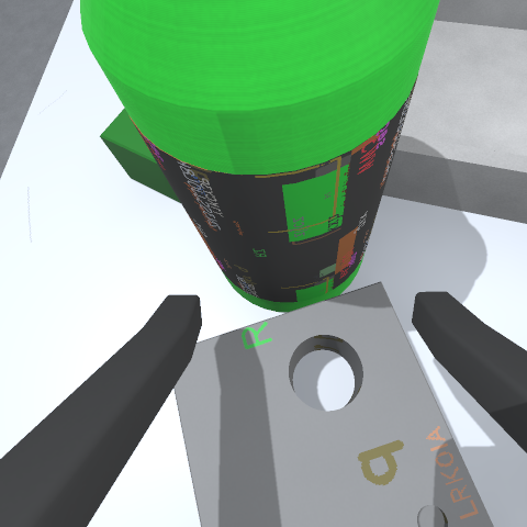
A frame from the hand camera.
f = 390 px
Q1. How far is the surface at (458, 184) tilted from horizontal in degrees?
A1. 90

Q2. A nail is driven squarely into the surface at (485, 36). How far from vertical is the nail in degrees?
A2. 0

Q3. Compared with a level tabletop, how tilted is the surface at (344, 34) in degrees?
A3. 58

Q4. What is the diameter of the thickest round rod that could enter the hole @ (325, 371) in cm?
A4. 2.4

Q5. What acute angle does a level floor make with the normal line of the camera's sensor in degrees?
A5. 66

